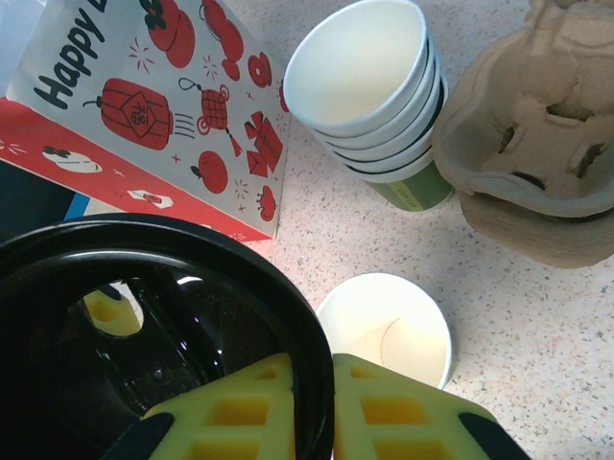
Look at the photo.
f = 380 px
**What's the range from the camera to the red-and-white printed paper bag at (163, 125)? Reply in plain English.**
The red-and-white printed paper bag at (163, 125) sits about 29.3 cm away.

**how far away is the red-and-white printed paper bag at (163, 125) from the round black plastic lid at (144, 326)
Reply in plain English.**
Approximately 23.3 cm.

**distance from camera to the point at (224, 350)? Reply in plain English.**
I'd say 10.1 cm.

**If I drew a straight line from the point at (270, 271) to the point at (131, 199), how long would it be? Reply in plain English.**
approx 32.0 cm

**How far does the point at (594, 162) lie from the point of view of this shot? Reply in plain English.**
The camera is 20.2 cm from the point at (594, 162).

**What's the 3D distance the point at (130, 156) to the point at (221, 182)? Reply in plain English.**
It's about 9.2 cm.

